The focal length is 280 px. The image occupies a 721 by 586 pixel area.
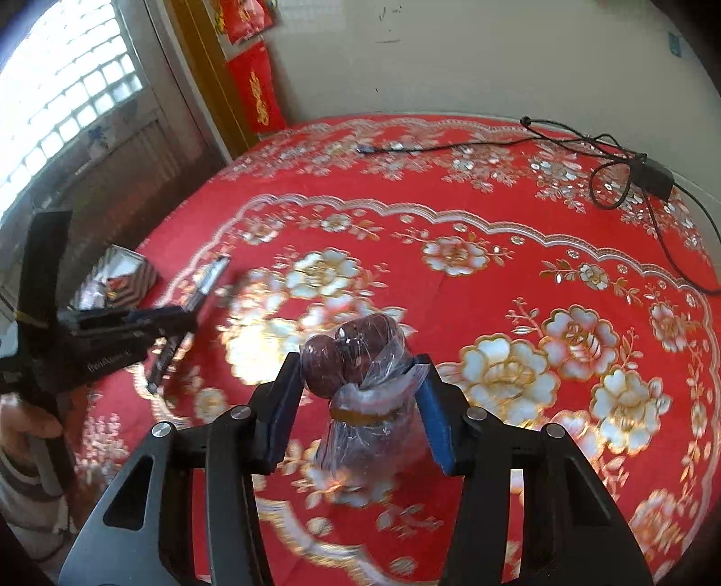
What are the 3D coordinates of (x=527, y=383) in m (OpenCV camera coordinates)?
(0.098, 0.051, 0.132)

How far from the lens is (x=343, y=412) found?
0.109 metres

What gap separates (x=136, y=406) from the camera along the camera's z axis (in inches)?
7.19

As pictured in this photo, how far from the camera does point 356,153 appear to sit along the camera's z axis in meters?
0.363

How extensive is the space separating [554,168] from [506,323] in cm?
24.4

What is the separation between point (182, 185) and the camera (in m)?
0.602

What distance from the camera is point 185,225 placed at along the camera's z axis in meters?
0.374

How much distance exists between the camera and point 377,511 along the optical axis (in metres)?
0.111

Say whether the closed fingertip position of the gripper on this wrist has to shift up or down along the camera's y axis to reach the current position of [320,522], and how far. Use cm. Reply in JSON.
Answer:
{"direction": "down", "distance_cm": 8.6}

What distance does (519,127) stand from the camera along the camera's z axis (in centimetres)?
33.4

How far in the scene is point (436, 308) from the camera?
180 mm

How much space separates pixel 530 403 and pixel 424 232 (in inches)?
6.22

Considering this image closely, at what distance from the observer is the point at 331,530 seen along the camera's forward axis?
0.108m

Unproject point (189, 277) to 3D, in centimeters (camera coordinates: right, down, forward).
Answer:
(-19.3, -2.1, 27.6)

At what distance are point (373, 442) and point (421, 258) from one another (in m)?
0.144

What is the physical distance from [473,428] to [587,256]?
19.7 cm

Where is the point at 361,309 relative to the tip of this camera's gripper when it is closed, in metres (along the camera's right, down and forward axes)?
(0.002, -0.026, 0.065)

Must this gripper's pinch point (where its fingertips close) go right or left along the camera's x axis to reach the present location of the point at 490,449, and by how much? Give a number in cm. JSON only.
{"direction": "right", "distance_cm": 3.5}

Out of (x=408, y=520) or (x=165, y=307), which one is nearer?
(x=408, y=520)

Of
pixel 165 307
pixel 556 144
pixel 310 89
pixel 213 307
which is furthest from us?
pixel 310 89

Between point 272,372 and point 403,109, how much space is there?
0.534 meters

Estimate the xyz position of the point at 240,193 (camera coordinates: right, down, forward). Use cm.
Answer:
(-18.0, -15.8, 38.1)

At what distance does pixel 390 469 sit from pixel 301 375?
0.073 meters

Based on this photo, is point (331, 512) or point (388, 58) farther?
point (388, 58)

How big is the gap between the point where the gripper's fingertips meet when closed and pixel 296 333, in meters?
0.080

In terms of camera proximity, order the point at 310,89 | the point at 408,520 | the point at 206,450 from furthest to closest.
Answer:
the point at 310,89 > the point at 408,520 > the point at 206,450

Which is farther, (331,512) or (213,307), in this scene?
(213,307)
